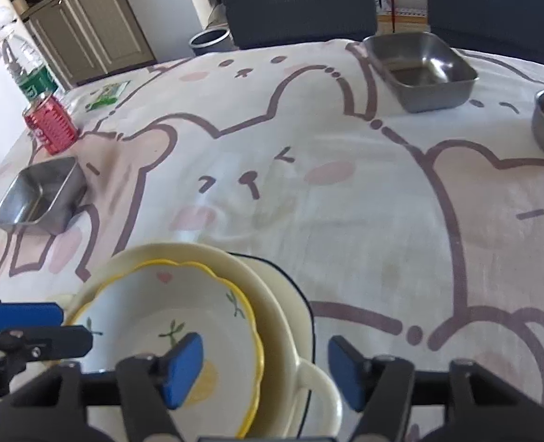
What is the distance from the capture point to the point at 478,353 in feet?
0.680

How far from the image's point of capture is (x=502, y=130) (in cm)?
32.7

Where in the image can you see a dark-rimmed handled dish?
(307, 318)

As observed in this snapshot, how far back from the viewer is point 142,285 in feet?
0.784

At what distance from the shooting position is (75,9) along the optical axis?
1905 millimetres

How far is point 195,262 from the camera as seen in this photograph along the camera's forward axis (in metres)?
0.228

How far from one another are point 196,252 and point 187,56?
229.9cm

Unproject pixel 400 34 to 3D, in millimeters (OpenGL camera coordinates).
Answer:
(167, 250, -400)

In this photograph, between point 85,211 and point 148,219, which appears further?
point 85,211

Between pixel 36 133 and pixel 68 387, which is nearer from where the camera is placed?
pixel 68 387

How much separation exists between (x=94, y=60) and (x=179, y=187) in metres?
2.622

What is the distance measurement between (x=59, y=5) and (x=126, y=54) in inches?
27.38

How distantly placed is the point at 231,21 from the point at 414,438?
3.124 ft

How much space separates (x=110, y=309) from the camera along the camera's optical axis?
9.18 inches

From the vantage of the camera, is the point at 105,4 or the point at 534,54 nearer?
the point at 534,54

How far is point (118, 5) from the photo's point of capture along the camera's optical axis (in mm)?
1891

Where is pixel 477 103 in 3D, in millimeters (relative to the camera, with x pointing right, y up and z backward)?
(246, 148, -360)

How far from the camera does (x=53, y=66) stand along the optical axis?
2.325 m
